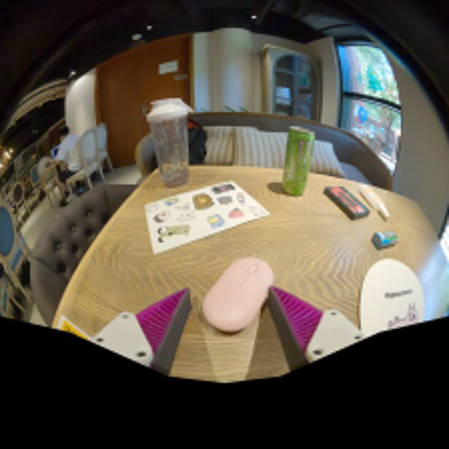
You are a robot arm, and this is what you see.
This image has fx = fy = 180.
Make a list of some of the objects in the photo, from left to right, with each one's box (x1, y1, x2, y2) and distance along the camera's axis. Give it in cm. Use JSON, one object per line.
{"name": "white chair", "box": [66, 128, 106, 192], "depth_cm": 160.9}
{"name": "white chair", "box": [96, 122, 114, 170], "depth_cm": 207.5}
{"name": "white chair", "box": [134, 134, 158, 184], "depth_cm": 105.3}
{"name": "white sticker sheet", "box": [144, 180, 271, 255], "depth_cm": 31.3}
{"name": "clear plastic cup", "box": [146, 98, 192, 186], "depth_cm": 30.2}
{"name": "striped cushion", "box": [204, 126, 235, 164], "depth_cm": 118.6}
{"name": "striped cushion", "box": [235, 126, 345, 178], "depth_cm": 103.8}
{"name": "green can", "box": [283, 126, 315, 196], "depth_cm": 29.8}
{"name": "black and red box", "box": [325, 186, 369, 220], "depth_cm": 34.9}

